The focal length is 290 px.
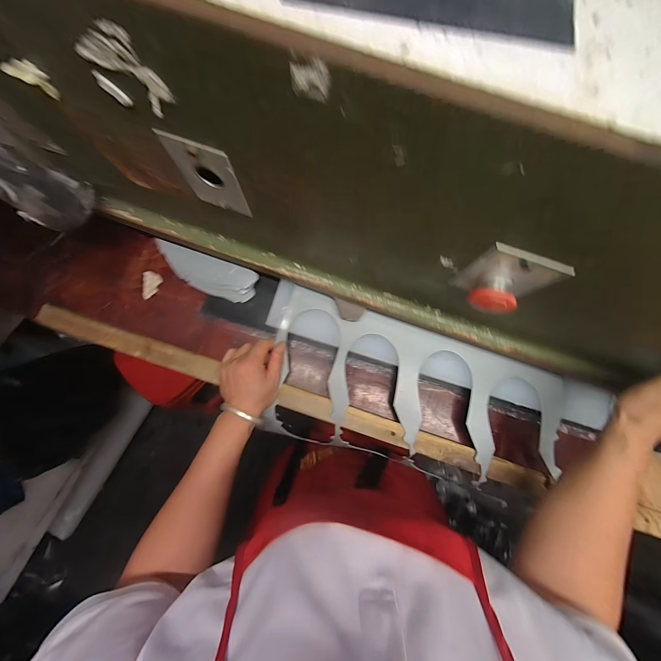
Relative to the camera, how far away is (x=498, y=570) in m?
0.244

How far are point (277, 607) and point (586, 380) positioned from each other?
0.486m

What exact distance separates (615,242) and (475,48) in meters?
0.406

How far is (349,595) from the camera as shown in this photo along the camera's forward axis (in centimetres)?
21.0

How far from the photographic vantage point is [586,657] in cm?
18.9

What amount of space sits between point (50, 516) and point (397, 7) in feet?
4.910

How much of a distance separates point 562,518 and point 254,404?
386 mm

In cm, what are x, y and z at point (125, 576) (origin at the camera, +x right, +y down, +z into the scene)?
(-21.0, 25.2, 29.8)

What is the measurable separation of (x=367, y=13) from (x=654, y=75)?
5.54 inches

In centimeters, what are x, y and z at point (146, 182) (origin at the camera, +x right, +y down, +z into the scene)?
(-20.6, -16.6, 32.6)

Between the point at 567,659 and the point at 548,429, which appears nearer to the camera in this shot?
the point at 567,659

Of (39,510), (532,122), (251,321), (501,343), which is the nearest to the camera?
(532,122)

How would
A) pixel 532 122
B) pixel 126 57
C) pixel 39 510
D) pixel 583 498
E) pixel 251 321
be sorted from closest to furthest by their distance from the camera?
pixel 532 122 < pixel 126 57 < pixel 583 498 < pixel 251 321 < pixel 39 510

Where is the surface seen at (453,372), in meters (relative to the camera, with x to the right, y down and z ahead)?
(0.185, 0.063, 0.437)

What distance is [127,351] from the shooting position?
438 millimetres

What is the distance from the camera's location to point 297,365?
46.2 cm

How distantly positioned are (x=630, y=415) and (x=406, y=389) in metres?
0.238

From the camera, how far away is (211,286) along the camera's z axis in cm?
46.6

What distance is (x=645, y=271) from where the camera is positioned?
0.360 m

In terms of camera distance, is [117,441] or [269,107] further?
[117,441]

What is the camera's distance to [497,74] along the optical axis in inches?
5.40

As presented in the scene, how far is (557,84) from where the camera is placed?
137mm

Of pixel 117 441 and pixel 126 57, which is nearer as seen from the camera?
pixel 126 57
